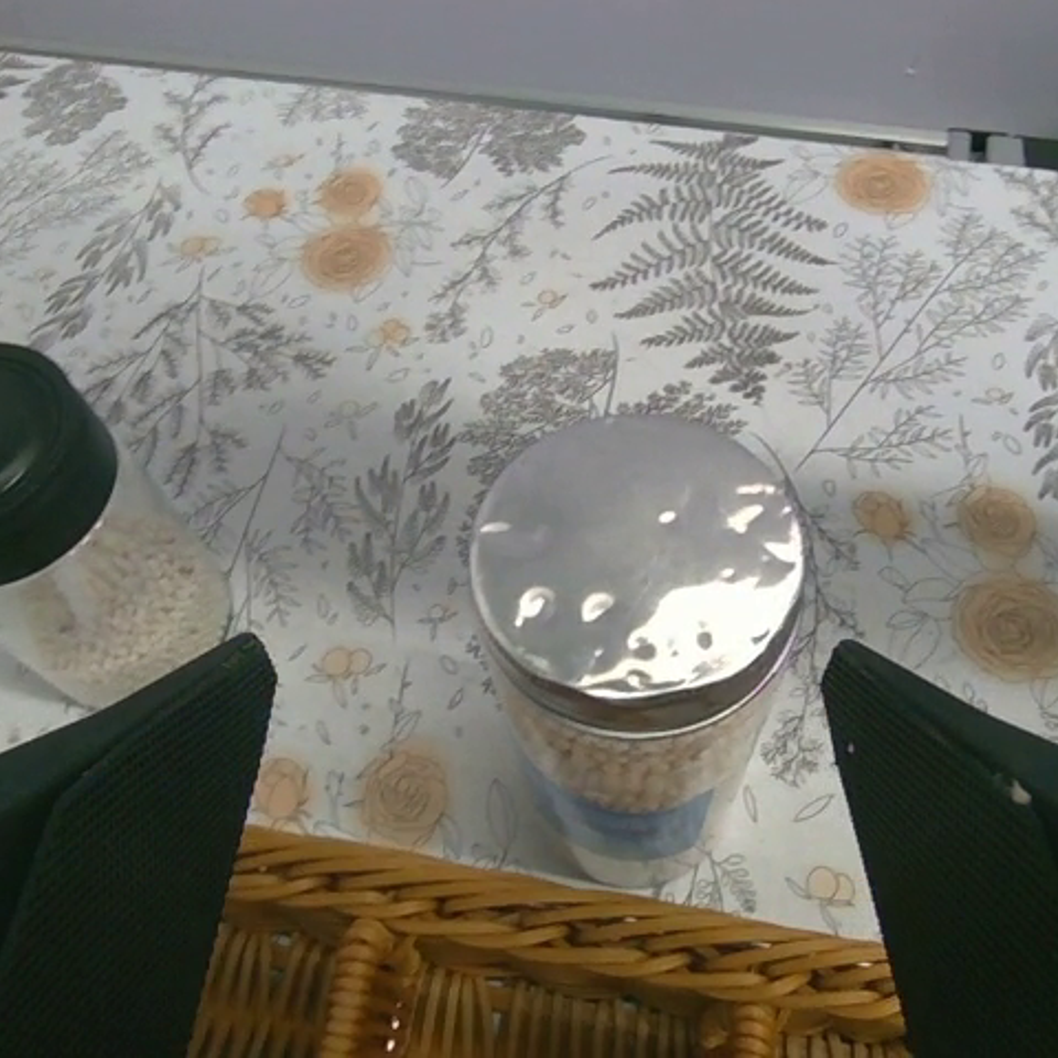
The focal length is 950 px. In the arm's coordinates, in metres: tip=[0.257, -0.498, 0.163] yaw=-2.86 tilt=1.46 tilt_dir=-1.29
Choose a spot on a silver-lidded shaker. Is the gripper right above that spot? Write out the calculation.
Silver-lidded shaker: pixel (640, 530)
Spot straight below the gripper: (551, 661)
Error right in the image ~ 0.015 m
Error up in the image ~ 0.023 m
Image right, in the arm's axes = (cos(yaw), sin(yaw)) = (cos(-2.86), sin(-2.86)) = (-0.961, -0.278)
Image up, in the arm's axes = (-sin(yaw), cos(yaw)) = (0.278, -0.961)
Move = error right * image right + error up * image up = 0.015 * (-0.961, -0.278) + 0.023 * (0.278, -0.961) = (-0.008, -0.026) m
New position = tip + move = (0.257, -0.498) + (-0.008, -0.026) = (0.249, -0.524) m
Distance to move = sqrt((-0.008)**2 + (-0.026)**2) = 0.027 m
Lined up (within 0.02 m)? 0.027 >= 0.02, so no
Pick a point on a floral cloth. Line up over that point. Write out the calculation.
Floral cloth: pixel (349, 285)
Spot straight below the gripper: (551, 661)
Error right in the image ~ -0.096 m
Error up in the image ~ 0.246 m
Image right, in the arm's axes = (cos(yaw), sin(yaw)) = (cos(-2.86), sin(-2.86)) = (-0.961, -0.278)
Image up, in the arm's axes = (-sin(yaw), cos(yaw)) = (0.278, -0.961)
Move = error right * image right + error up * image up = -0.096 * (-0.961, -0.278) + 0.246 * (0.278, -0.961) = (0.161, -0.210) m
New position = tip + move = (0.257, -0.498) + (0.161, -0.210) = (0.418, -0.708) m
Distance to move = sqrt(0.161**2 + (-0.210)**2) = 0.265 m
Lined up to begin with (within 0.02 m)? 0.265 >= 0.02, so no
